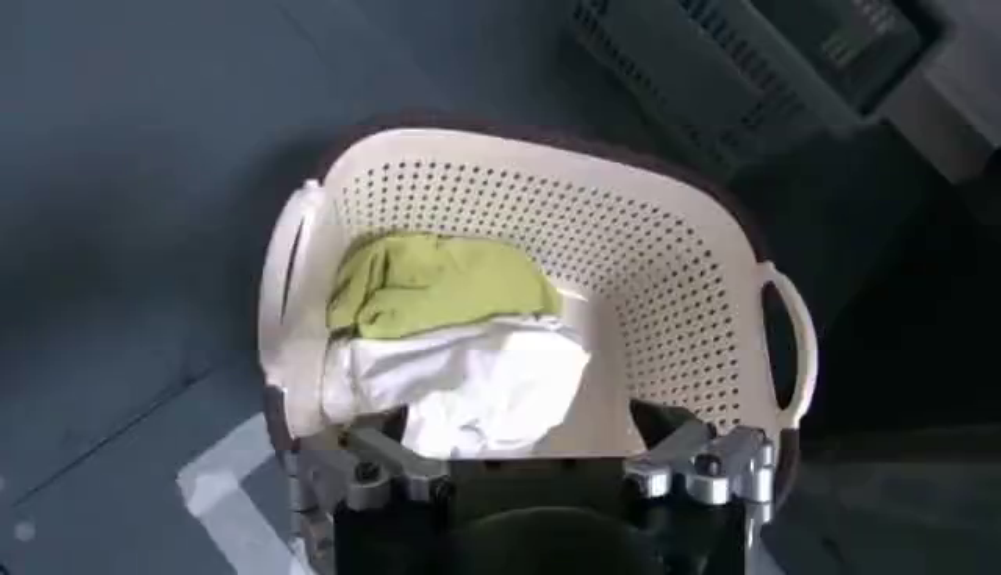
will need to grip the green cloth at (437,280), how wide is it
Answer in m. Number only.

0.087

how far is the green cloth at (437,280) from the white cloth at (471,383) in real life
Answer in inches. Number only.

4.0

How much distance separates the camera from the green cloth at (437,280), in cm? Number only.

45.7

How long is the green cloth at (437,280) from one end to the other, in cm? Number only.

20.8

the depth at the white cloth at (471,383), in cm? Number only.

40.8

